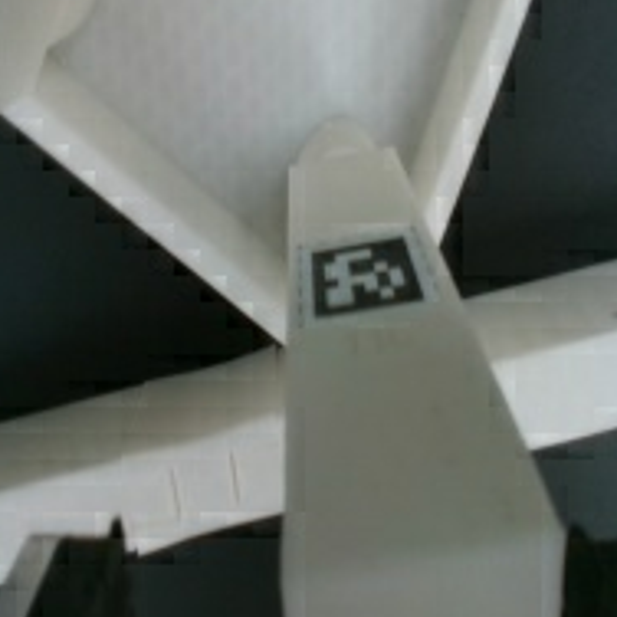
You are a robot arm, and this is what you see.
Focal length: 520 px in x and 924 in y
Give me the depth of the point at column 592, row 132.
Answer:
7.2 inches
Measure the straight-line distance from the point at column 356, row 155 to the point at column 425, row 231.
Answer:
1.7 inches
the depth at the point at column 365, row 18?
Answer:
6.7 inches
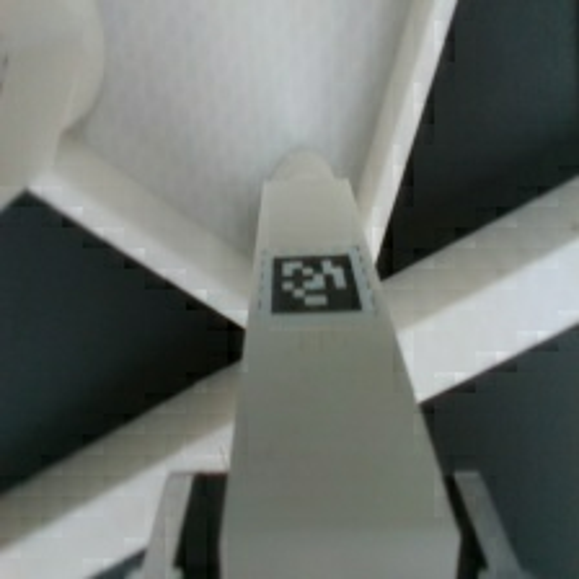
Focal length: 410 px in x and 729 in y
Give me the depth of the point at column 249, row 60.
Answer:
6.4 inches
Measure the straight-line distance from the point at column 262, row 151 to the point at column 104, row 42.
Answer:
2.6 inches
the depth at the point at column 285, row 166?
Answer:
6.7 inches
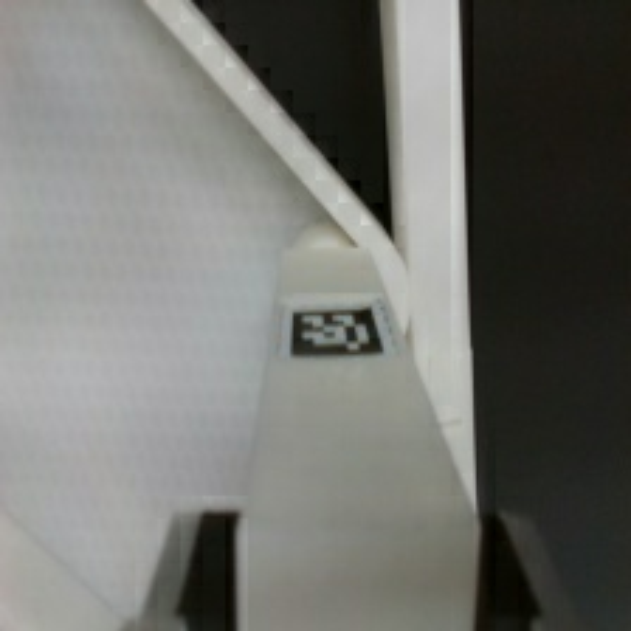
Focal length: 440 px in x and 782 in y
Give me the depth of the point at column 578, row 232.
Answer:
7.3 inches
Measure the straight-line distance from the point at column 235, row 378 to the point at column 176, row 392.
Answer:
1.0 inches
the depth at the point at column 176, row 392?
Answer:
7.4 inches
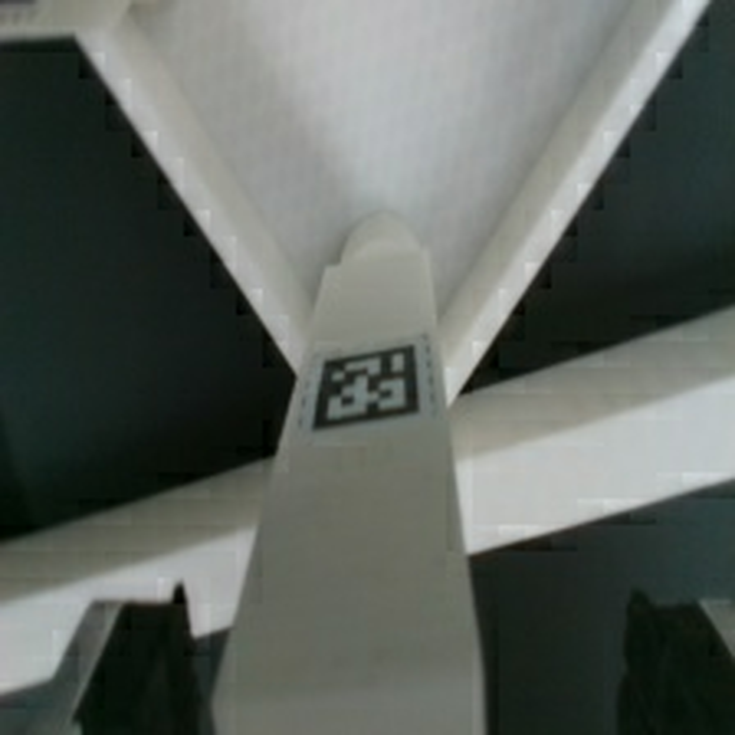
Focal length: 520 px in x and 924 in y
Give me the depth of the point at column 408, row 579.
Answer:
2.7 inches
Measure the straight-line distance from the point at column 408, row 579 to the point at column 602, row 611.
Answer:
7.1 inches
the depth at the point at column 602, row 611?
Answer:
8.6 inches
